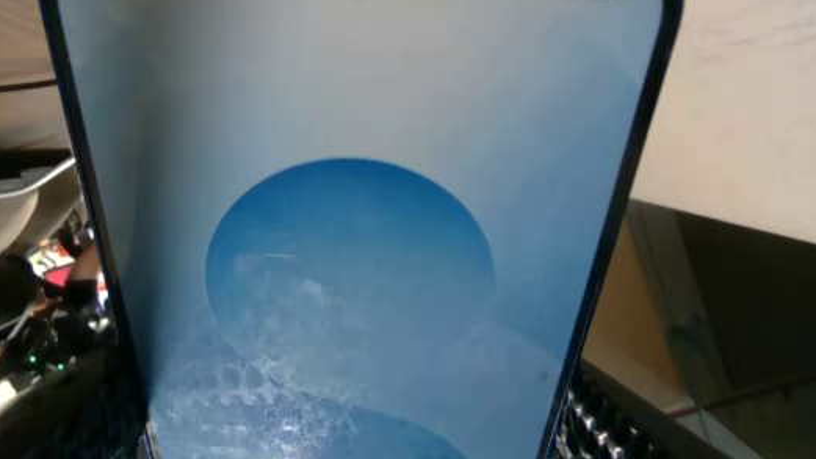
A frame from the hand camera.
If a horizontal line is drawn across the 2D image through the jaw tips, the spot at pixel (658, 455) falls below it.
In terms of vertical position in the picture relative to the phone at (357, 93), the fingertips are further down.
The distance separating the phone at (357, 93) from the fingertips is 5.7 centimetres.
